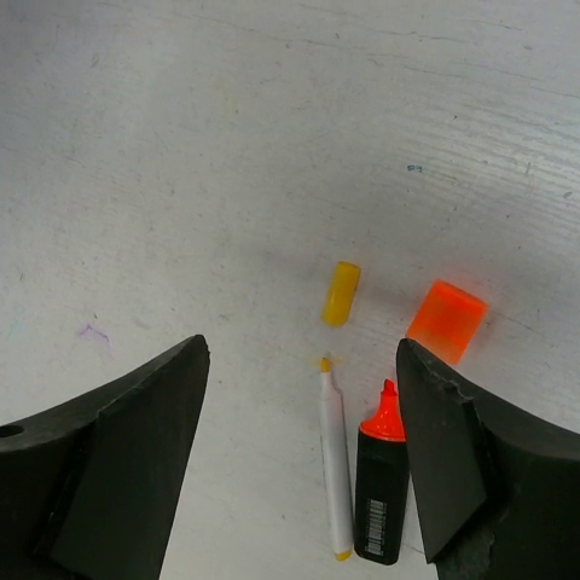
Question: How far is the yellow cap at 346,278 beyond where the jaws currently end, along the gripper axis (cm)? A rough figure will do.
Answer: 7 cm

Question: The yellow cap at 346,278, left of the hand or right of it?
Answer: right

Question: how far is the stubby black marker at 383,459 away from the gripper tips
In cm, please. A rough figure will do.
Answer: 11 cm

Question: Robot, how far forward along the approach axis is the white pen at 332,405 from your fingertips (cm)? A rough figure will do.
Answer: 3 cm

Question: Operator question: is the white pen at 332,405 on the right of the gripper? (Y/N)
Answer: Y

